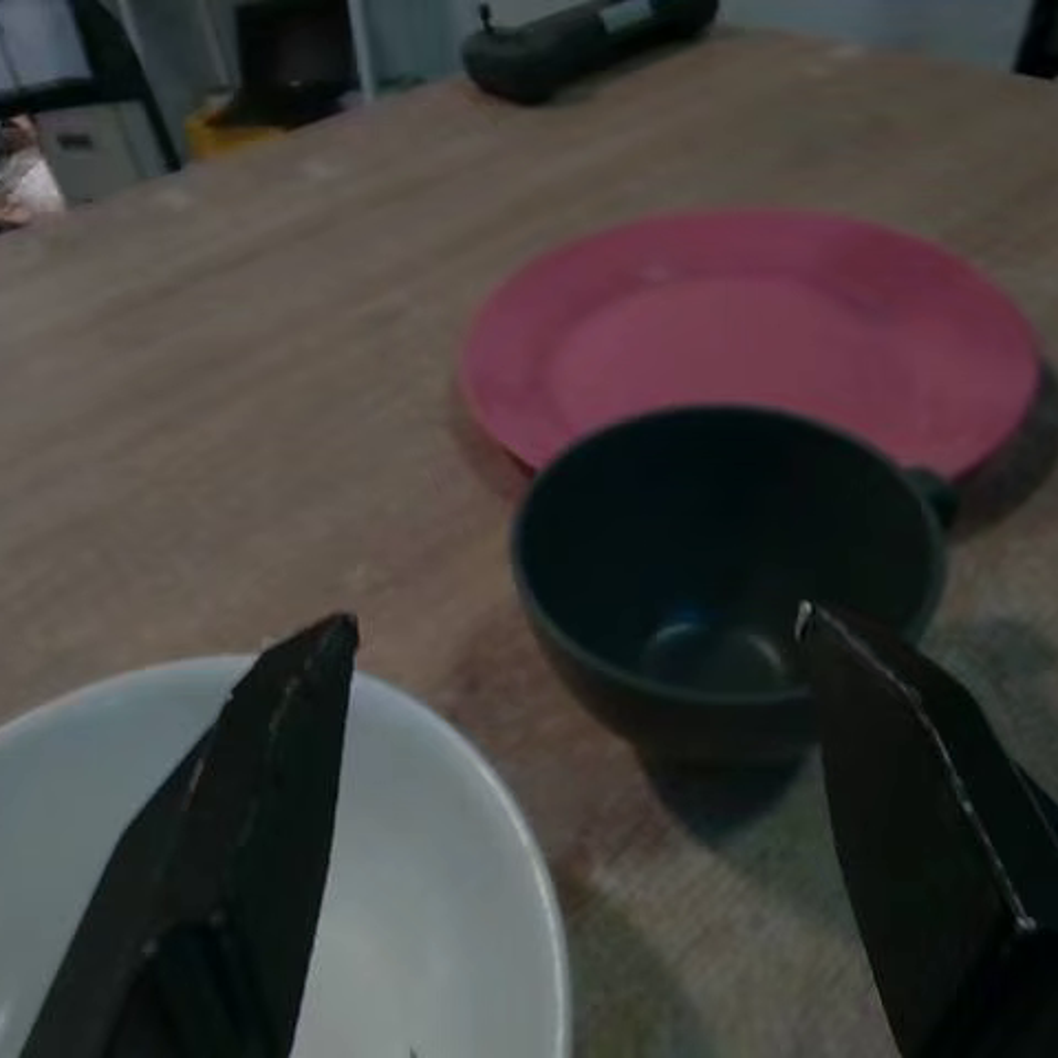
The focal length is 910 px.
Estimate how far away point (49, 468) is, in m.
0.37
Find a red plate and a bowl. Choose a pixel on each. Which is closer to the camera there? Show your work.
Red plate: pixel (829, 318), depth ≈ 38.0 cm
Bowl: pixel (671, 607), depth ≈ 24.5 cm
Depths: 24.5 < 38.0
Answer: bowl
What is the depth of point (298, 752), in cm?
8.5
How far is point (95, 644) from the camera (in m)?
0.29
